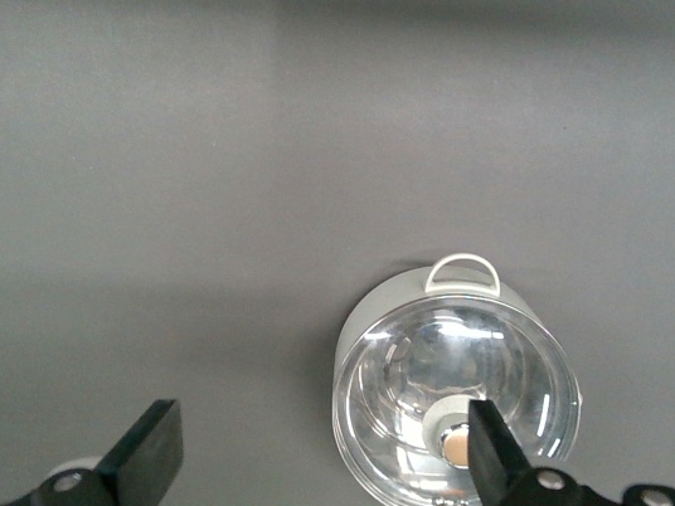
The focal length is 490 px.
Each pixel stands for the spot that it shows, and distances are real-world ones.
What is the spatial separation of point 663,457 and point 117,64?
2.701 feet

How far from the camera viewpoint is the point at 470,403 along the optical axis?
0.477 feet

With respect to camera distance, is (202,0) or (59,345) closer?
(202,0)

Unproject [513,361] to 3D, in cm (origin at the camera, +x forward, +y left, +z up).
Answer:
(54.2, -19.7, -12.2)

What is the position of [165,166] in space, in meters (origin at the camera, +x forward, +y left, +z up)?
(0.577, 0.203, 0.102)

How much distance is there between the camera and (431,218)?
571 mm

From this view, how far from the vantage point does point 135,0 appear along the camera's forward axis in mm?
545

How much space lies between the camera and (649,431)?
1.986 ft

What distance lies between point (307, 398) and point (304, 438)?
0.057 metres

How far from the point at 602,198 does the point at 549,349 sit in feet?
0.688

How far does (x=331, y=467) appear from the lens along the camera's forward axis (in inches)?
25.12

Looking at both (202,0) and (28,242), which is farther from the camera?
(28,242)

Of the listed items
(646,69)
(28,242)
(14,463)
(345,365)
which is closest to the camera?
(345,365)

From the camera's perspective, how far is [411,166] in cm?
56.2

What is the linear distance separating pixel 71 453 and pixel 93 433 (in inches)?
1.78

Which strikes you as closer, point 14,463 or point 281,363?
point 281,363

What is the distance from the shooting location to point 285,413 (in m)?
0.627

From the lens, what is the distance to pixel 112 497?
11.4 cm

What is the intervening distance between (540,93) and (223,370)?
504mm

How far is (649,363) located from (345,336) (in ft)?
1.247

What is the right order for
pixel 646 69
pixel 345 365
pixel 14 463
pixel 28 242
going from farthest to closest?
pixel 14 463 → pixel 28 242 → pixel 646 69 → pixel 345 365

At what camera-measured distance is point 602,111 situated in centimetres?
53.9

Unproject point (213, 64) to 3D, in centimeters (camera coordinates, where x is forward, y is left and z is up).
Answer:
(55.3, 14.1, 21.5)
